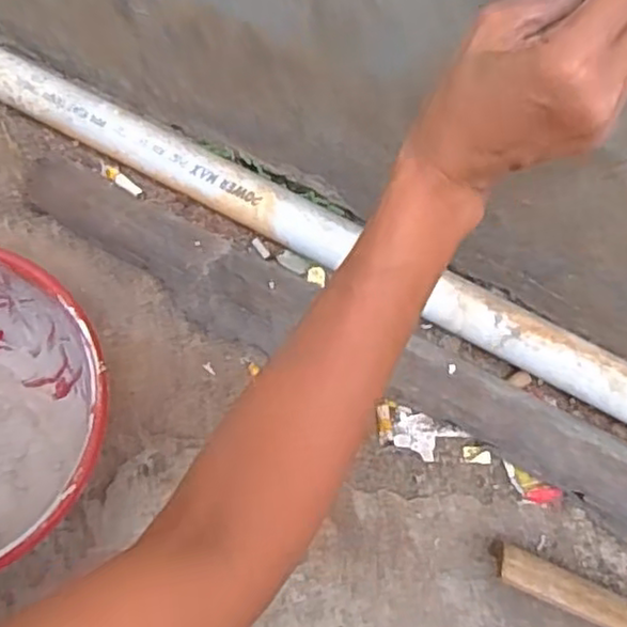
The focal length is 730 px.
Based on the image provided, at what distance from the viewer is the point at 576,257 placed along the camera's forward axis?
56.0cm

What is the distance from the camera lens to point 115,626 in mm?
279

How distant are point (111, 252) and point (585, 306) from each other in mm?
422

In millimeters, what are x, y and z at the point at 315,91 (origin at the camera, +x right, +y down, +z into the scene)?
(1, -166, 541)

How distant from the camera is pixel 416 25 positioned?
444mm

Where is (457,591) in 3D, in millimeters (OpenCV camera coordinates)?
(116, 226, 600)

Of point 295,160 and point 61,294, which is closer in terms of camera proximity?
point 61,294

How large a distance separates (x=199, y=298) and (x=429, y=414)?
22.8 cm

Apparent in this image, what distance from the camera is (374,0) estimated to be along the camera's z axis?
44.5 cm

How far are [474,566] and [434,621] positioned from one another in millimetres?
55

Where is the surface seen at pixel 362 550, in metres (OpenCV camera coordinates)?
(0.039, 0.196, 0.606)

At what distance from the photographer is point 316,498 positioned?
1.071 ft

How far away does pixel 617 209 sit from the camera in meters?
0.496

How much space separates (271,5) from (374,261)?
250mm

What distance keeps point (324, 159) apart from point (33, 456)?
0.341m

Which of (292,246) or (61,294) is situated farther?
(292,246)

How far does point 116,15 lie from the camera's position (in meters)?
0.599

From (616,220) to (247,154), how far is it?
12.99 inches

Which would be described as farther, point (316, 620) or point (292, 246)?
point (292, 246)

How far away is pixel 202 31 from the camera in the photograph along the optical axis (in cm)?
56.1

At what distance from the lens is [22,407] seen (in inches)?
23.69
